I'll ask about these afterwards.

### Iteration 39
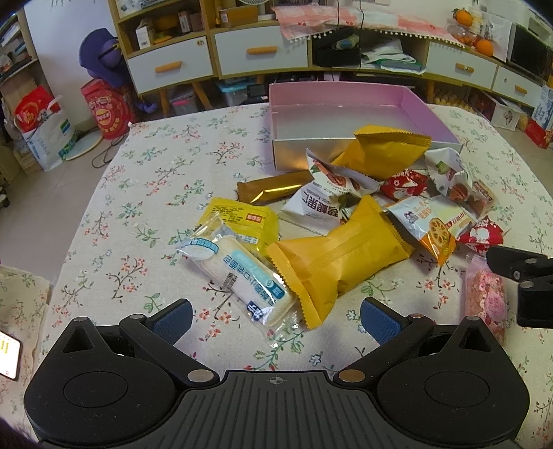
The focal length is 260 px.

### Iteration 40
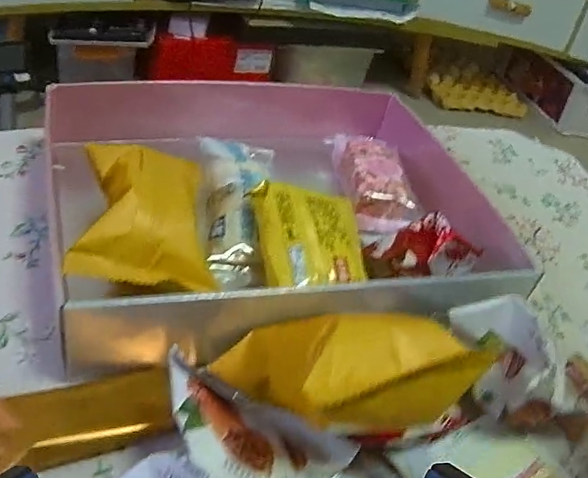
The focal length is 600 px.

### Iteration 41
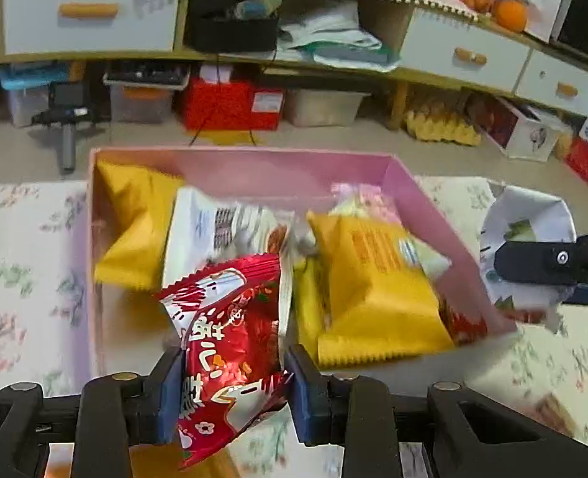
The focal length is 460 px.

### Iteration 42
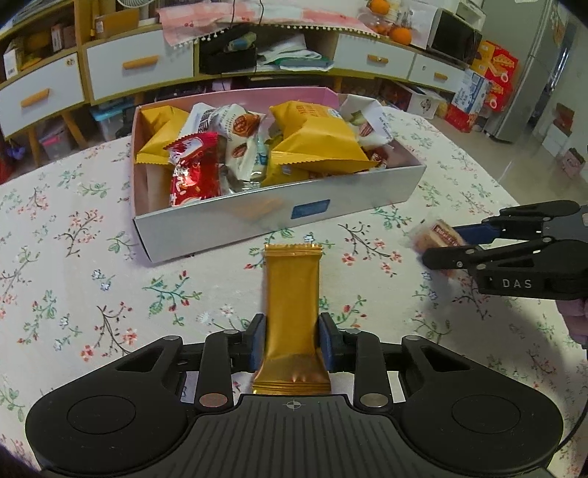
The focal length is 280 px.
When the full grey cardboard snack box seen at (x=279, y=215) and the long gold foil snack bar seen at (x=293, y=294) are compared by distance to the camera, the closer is the long gold foil snack bar.
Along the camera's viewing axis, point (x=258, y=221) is 19.5 cm out.
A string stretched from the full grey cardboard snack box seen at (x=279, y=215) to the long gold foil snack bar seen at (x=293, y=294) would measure 7.2 cm.
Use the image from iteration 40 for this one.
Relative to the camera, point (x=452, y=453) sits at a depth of 24.1 cm.
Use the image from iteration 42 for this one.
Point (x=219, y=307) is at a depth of 17.3 cm.
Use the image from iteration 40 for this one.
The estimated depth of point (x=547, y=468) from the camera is 25.1 cm.
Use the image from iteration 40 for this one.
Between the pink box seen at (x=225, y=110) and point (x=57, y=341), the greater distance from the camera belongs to the pink box seen at (x=225, y=110).
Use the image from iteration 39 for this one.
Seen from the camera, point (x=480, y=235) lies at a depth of 19.3 cm.
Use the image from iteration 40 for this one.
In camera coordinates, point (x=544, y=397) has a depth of 24.3 cm.
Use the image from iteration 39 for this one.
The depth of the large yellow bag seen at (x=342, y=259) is 18.4 cm.
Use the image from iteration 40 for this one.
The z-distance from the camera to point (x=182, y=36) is 106.2 cm.
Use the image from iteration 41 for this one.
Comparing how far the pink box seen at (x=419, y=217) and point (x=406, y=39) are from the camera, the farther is point (x=406, y=39).
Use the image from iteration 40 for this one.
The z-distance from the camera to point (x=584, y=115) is 147.9 cm.
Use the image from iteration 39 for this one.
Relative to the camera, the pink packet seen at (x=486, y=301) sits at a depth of 15.9 cm.
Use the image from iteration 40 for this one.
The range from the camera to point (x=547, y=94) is 151.9 cm.
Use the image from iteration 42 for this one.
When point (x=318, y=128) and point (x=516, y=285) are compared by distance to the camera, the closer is point (x=516, y=285).
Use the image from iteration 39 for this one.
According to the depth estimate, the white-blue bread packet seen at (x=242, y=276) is 20.3 cm from the camera.
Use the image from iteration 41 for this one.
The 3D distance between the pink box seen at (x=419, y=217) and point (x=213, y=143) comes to 74.5 cm.
